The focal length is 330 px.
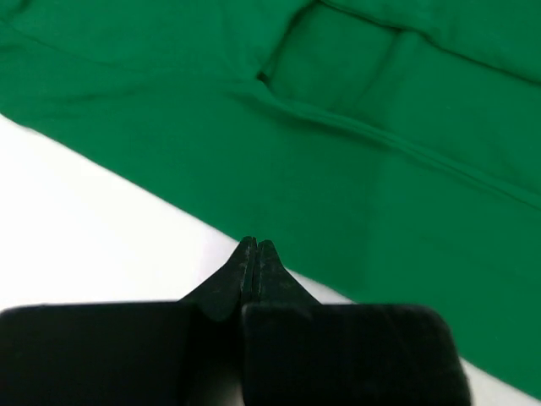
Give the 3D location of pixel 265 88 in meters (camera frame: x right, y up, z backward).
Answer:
(-0.005, 0.077, -0.213)

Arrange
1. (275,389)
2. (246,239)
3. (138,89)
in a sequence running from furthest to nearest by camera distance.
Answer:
(138,89) → (246,239) → (275,389)

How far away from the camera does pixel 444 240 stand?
205 mm

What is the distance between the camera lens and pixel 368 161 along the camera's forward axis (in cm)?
20.8

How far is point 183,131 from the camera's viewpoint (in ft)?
0.716

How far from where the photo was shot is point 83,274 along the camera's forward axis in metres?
0.234

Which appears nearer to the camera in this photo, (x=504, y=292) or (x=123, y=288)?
(x=504, y=292)

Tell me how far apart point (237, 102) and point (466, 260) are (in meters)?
0.176

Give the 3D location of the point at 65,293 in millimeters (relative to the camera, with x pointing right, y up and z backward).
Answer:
(-150, -61, -236)

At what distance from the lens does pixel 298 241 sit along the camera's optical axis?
0.213m

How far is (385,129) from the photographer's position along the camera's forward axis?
0.207 metres

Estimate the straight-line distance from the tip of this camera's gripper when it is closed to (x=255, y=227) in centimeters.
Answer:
6.6

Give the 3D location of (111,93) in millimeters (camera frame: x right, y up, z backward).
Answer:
(-110, 78, -223)

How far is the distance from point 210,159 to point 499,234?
0.187 meters

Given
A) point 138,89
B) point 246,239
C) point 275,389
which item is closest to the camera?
point 275,389

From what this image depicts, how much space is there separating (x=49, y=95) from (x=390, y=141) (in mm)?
232

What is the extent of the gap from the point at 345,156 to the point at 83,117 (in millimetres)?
179

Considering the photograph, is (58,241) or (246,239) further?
(58,241)

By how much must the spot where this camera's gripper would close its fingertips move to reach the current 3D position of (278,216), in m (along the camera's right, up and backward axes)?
(0.009, 0.010, -0.064)

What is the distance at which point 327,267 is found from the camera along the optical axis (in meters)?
0.211

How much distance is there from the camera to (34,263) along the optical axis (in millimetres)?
238

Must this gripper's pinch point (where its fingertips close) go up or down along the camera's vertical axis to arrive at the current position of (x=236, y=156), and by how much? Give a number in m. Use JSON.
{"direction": "up", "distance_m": 0.050}

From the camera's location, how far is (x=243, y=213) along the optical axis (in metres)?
0.216

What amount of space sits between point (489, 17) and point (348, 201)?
13.9 cm

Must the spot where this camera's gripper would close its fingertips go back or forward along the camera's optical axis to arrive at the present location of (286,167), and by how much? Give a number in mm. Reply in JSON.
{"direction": "forward", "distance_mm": 64}

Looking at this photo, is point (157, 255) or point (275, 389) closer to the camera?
point (275, 389)

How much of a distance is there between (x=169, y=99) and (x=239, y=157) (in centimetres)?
6.2
